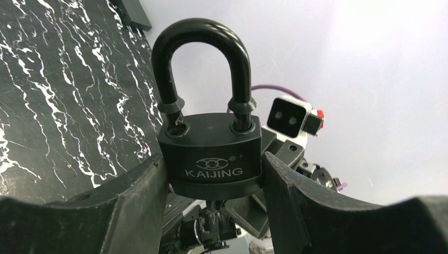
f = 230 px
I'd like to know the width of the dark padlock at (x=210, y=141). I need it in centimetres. roughly 4.2 centimetres
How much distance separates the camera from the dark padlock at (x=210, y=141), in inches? It's 4.3 inches away.
